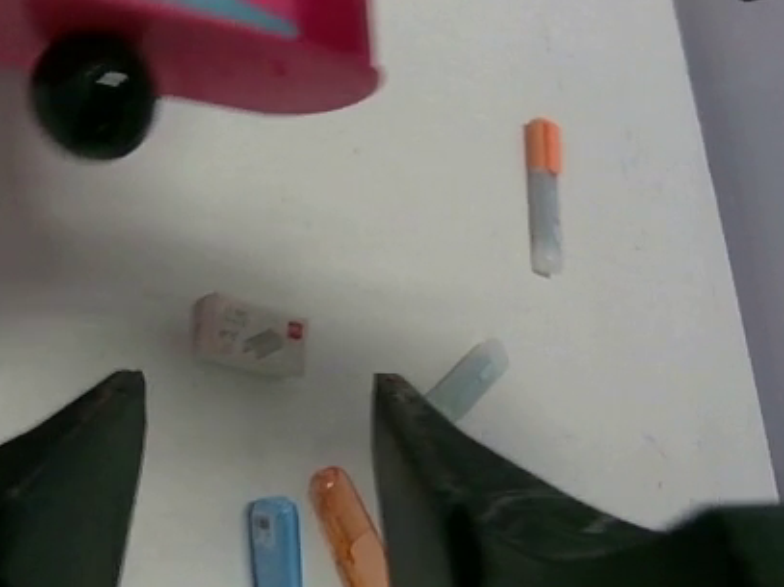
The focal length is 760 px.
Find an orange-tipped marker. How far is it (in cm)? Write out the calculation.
Location: (542, 133)
Opposite edges: (543, 118), (543, 276)
Size in pixels = 276 - 118 = 158 px
Physical size ≈ 11.9 cm
Distance = focal length * physical size / size in pixels = 760 * 11.9 / 158 = 57.2 cm
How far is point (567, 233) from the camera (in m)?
0.57
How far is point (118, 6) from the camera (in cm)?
16.8
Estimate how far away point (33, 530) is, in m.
0.08
